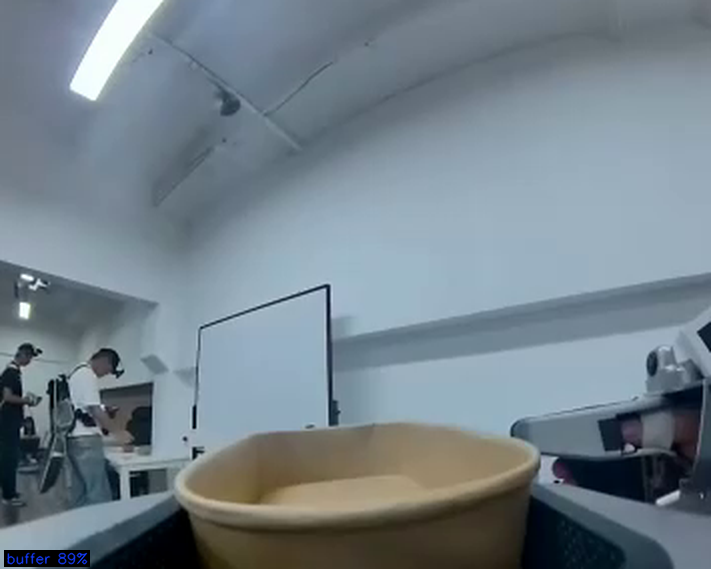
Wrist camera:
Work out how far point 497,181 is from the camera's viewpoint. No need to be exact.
1.4m.
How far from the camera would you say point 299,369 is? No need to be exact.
1.5m.
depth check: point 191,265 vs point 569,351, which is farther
Point 191,265.
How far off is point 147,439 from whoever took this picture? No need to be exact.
2.5m.
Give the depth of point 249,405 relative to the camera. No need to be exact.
1.6m.
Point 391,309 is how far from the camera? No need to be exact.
1.5m.
